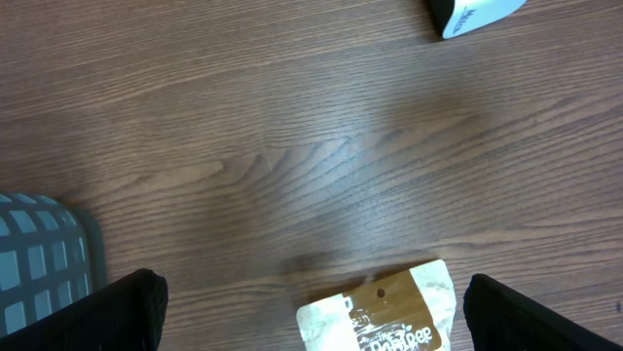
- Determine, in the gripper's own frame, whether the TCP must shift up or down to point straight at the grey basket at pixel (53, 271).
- Down
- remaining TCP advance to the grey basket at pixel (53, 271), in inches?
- ~4.2 in
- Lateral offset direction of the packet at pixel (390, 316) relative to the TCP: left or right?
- Right
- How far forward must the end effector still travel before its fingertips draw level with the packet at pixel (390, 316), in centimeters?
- ~11.9 cm
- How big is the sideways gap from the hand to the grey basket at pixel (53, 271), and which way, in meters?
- Left by 0.192 m
